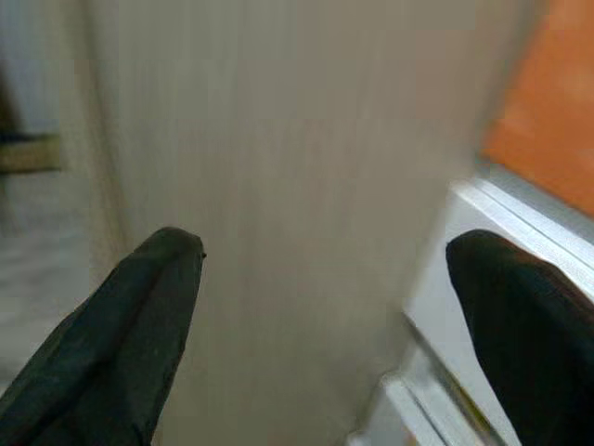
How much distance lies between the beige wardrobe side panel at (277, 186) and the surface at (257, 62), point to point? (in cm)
7.2
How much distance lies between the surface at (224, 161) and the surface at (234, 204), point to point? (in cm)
2.9
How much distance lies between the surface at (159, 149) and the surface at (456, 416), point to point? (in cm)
41.2
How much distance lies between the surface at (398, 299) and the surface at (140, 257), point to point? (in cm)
31.7
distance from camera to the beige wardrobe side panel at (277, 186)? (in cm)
22.2
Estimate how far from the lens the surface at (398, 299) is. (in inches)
14.1
